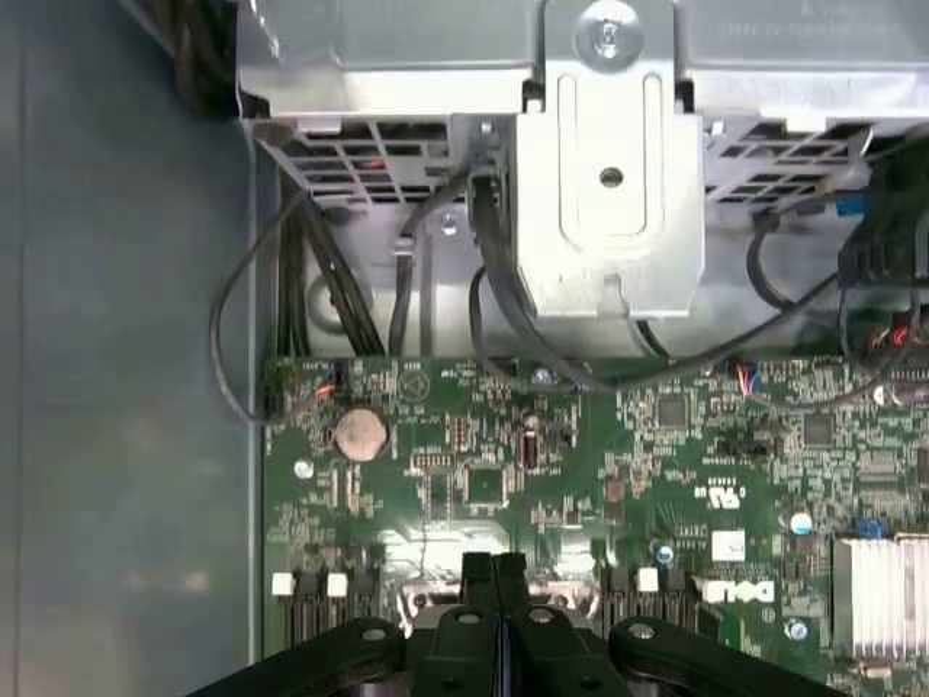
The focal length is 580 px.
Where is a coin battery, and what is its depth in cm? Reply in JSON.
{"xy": [359, 430], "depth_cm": 22.3}
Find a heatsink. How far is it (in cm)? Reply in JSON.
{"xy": [878, 588], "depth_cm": 21.6}
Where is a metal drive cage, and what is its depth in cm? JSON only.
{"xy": [610, 190], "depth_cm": 14.7}
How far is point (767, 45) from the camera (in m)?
0.148
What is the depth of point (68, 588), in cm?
11.6
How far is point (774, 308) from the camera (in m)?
0.239
